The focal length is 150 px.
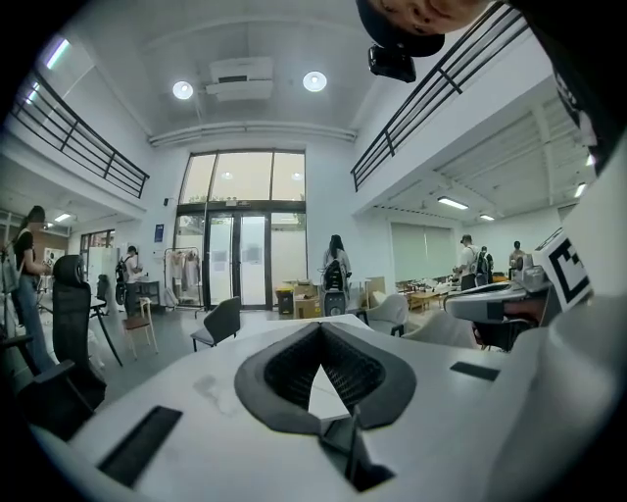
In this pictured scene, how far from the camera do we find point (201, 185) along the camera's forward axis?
310.9 centimetres

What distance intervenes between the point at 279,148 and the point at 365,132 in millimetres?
2391

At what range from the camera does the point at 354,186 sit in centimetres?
376.0

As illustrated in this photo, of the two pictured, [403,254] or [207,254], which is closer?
[207,254]

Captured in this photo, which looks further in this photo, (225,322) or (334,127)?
(334,127)

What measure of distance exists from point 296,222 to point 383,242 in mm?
2363

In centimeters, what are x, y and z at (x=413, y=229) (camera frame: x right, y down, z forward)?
(301.6, -64.3, 407.6)

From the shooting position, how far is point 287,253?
3.499 m

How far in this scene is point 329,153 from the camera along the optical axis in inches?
147.55

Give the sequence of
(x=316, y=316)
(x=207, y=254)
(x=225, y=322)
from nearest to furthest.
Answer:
(x=225, y=322) → (x=316, y=316) → (x=207, y=254)

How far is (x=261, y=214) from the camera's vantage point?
342.2cm

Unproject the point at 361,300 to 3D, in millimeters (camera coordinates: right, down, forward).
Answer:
(1057, 1152, 3244)

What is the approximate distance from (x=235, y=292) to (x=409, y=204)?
16.018 ft

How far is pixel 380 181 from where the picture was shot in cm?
251.6

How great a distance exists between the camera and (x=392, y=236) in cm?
387.5

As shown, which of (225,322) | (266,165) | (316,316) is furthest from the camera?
(266,165)

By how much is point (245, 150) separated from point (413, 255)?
577.5cm

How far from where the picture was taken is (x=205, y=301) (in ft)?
9.334

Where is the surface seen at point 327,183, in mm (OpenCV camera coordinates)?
(300, -1745, 3660)

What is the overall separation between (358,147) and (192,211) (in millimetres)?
4624

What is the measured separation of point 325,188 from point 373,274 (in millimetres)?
2512

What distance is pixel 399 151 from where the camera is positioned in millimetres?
1965

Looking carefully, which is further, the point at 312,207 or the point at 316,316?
the point at 312,207
